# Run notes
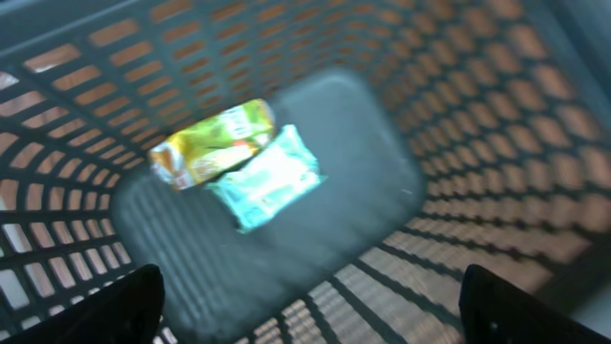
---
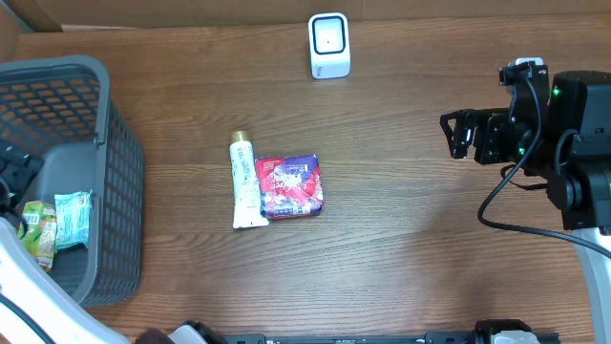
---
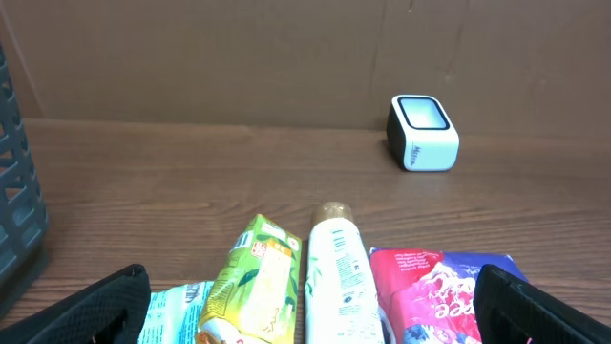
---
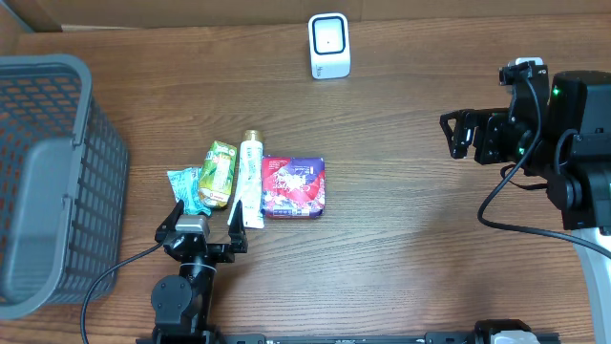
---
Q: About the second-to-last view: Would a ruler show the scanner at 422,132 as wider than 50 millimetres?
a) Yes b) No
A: a)
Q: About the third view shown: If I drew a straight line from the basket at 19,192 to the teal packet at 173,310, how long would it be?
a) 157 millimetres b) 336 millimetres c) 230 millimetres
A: a)
